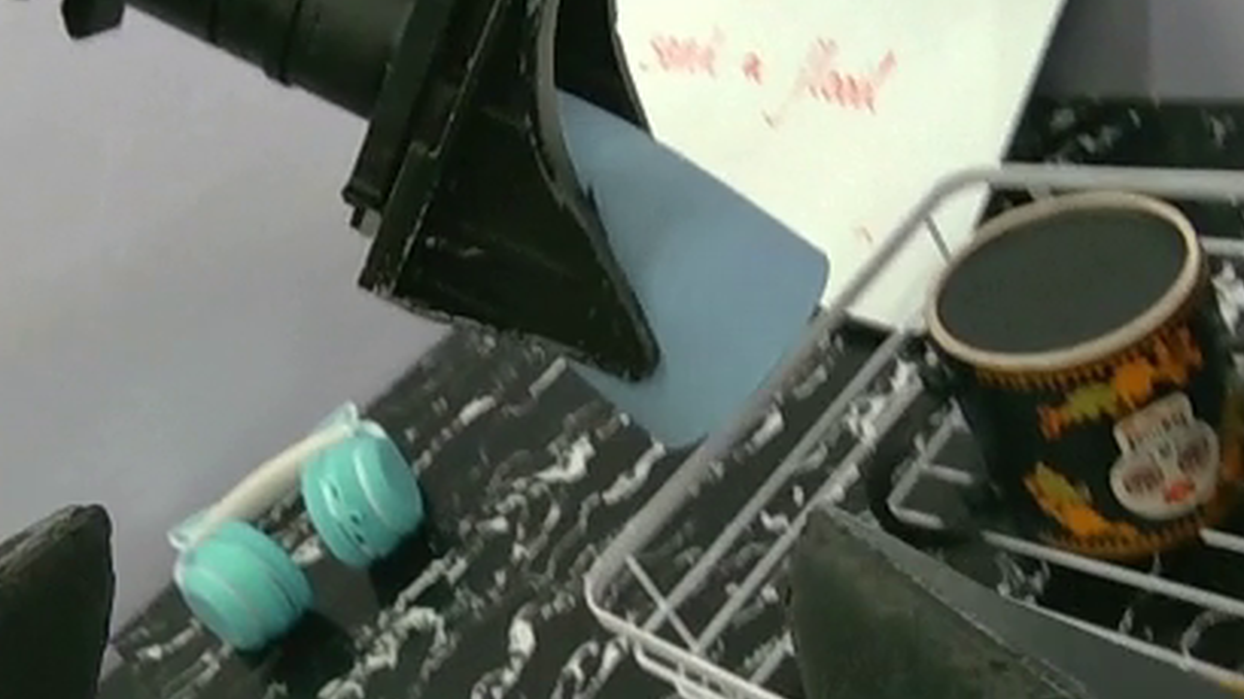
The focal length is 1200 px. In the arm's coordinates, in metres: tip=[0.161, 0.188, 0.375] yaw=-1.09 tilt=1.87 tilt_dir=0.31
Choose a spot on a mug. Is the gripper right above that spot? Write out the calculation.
Mug: pixel (1072, 341)
Spot straight below the gripper: below the image
Error right in the image: about 0.149 m
Error up in the image: about 0.265 m
Image right, in the arm's axes = (cos(yaw), sin(yaw)) = (cos(-1.09), sin(-1.09)) = (0.462, -0.887)
Image up, in the arm's axes = (-sin(yaw), cos(yaw)) = (0.887, 0.462)
Move = error right * image right + error up * image up = 0.149 * (0.462, -0.887) + 0.265 * (0.887, 0.462) = (0.304, -0.010) m
Goal = tip + move = (0.161, 0.188) + (0.304, -0.010) = (0.465, 0.178) m
Distance to move = sqrt(0.304^2 + (-0.010)^2) = 0.304 m
Lined up (within 0.02 m)? 0.304 >= 0.02, so no
